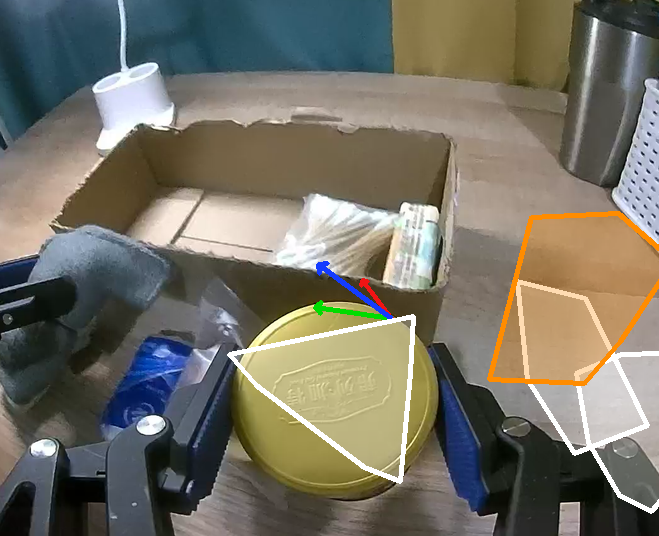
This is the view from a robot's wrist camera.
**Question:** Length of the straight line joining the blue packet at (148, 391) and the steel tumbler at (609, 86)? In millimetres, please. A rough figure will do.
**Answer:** Around 388 millimetres

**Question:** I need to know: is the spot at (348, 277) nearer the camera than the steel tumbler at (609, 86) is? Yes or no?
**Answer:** Yes

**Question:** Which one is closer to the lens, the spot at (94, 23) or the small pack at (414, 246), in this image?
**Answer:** The small pack at (414, 246)

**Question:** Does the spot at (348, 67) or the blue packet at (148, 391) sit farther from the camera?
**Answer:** The spot at (348, 67)

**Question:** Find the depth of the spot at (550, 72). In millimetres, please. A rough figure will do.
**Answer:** Around 421 millimetres

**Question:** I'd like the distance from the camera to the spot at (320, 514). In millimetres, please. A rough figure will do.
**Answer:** Around 160 millimetres

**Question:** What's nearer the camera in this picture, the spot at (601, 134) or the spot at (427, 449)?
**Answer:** The spot at (427, 449)

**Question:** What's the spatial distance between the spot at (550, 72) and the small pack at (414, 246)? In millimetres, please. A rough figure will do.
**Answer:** Around 427 millimetres

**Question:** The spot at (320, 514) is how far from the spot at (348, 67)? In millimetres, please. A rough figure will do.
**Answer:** Around 525 millimetres

